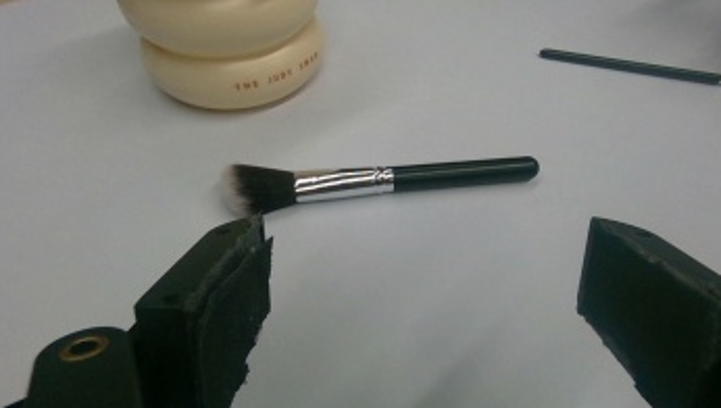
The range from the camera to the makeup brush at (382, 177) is 22 cm.
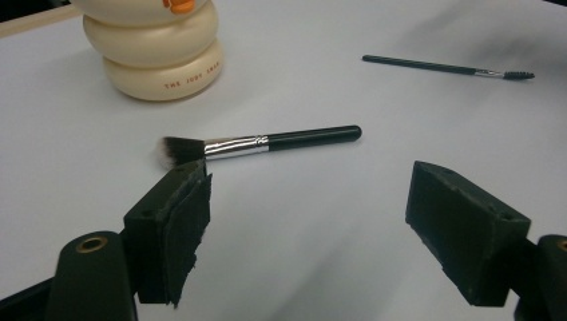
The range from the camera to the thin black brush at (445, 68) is 30 cm.
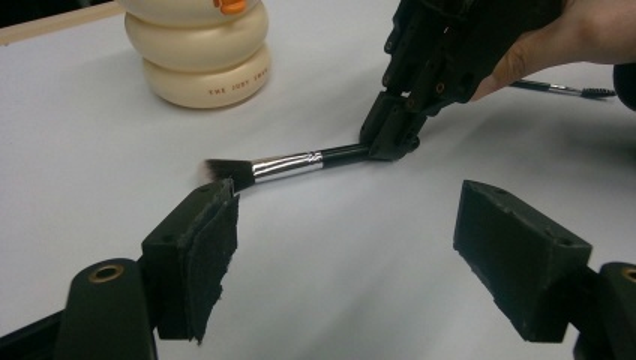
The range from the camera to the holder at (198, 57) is 22 cm.
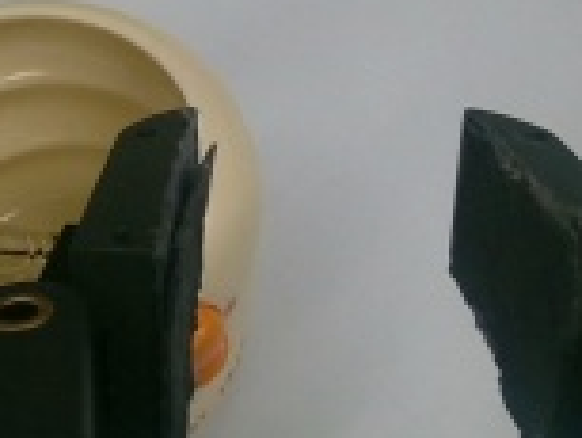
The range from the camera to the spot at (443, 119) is 30 cm.
